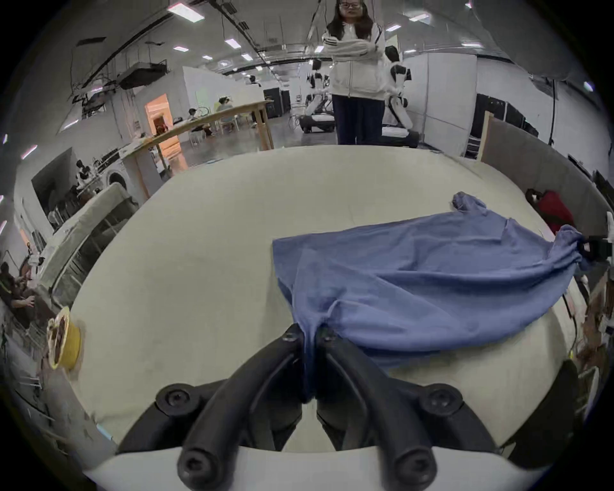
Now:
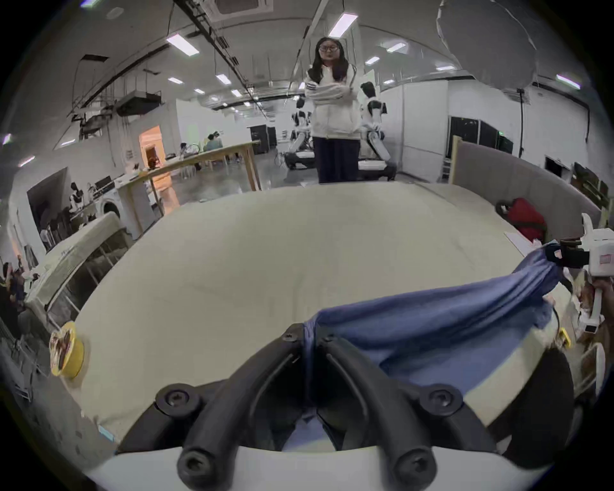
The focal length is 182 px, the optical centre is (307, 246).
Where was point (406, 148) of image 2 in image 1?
[429, 119]
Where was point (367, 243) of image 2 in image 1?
[404, 214]
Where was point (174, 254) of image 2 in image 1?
[173, 222]
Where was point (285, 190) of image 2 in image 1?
[301, 149]
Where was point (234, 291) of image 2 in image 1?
[239, 269]
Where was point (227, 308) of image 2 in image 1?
[230, 293]
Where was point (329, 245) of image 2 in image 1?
[359, 214]
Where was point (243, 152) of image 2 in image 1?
[255, 113]
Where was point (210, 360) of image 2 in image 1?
[208, 363]
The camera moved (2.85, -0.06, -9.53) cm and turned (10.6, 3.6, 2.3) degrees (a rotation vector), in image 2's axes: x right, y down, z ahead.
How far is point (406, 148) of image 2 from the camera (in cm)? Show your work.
Same point in image 1: (429, 119)
Lens distortion: too large to triangulate
Estimated depth ≈ 265.3 cm
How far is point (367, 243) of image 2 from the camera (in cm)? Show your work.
Same point in image 1: (404, 214)
Lens distortion: too large to triangulate
Estimated depth ≈ 48.9 cm
